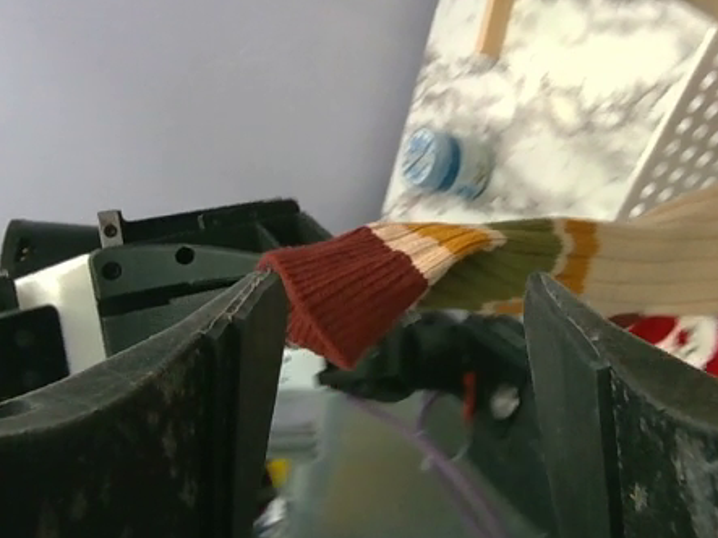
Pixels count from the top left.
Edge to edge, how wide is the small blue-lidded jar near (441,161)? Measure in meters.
0.058 m
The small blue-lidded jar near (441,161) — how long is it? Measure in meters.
0.092 m
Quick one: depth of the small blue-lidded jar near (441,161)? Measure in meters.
0.624 m
